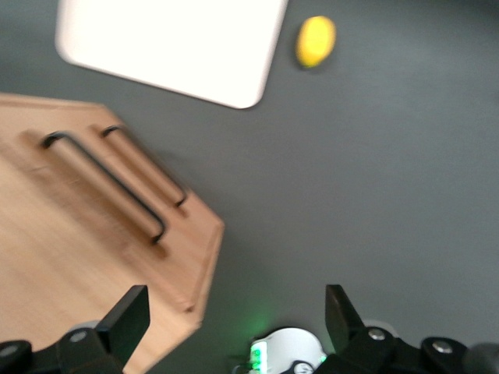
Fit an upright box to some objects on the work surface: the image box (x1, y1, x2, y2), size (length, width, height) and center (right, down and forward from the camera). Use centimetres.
yellow oval object: [296, 16, 336, 68], [8.7, 6.2, 3.9], [11.6, -26.0, 53.8] cm

